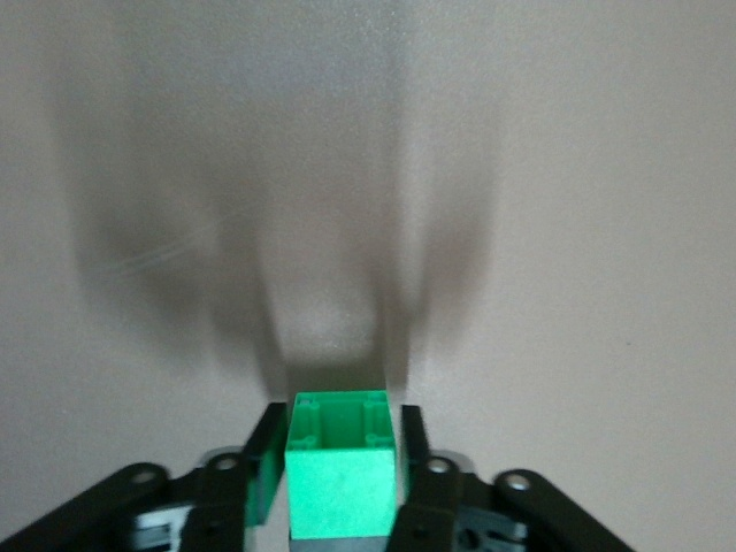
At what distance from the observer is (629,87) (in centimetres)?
14.7

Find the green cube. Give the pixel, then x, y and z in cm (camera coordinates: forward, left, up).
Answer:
[339,476], at (12.7, 0.9, -5.6)

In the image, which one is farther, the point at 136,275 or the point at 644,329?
the point at 644,329

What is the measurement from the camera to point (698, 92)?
148 mm

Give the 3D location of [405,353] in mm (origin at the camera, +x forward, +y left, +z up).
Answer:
(170, -13, -28)

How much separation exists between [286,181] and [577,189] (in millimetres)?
101

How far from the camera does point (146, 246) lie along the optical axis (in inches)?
5.94

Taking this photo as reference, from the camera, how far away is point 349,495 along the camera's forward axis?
0.129 meters

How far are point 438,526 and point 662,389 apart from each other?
0.144 m

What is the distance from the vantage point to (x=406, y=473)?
13.3 cm

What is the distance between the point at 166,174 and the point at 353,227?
64 mm

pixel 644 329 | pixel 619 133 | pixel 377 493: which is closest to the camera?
pixel 377 493

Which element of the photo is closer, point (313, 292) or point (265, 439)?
point (265, 439)

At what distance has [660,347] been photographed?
177 mm

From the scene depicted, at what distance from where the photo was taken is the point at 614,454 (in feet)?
0.629

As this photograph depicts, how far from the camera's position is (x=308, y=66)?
5.48 inches

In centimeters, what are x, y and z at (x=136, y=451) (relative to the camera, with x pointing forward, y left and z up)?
(17.5, 9.3, -6.7)
